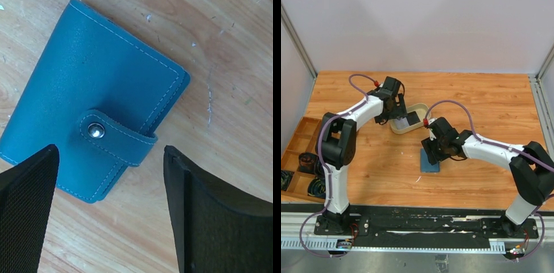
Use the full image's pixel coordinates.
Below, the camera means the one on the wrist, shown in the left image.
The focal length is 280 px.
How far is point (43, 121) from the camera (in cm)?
16.3
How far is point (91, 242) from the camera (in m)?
0.213
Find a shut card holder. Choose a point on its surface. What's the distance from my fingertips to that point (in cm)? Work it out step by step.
Where the fingertips would meet: pixel (110, 152), depth ≈ 14.9 cm
Shut card holder: pixel (89, 78), depth ≈ 15.2 cm
Forward = object depth − fingertip depth = 15.2 − 14.9 = 0.3 cm
Right of the fingertips ≈ -1.1 cm
Down from the fingertips ≈ -4.0 cm
Total distance = √(forward² + right² + down²) = √(0.3² + (-1.1)² + (-4.0)²) = 4.2 cm
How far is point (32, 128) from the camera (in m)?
0.165
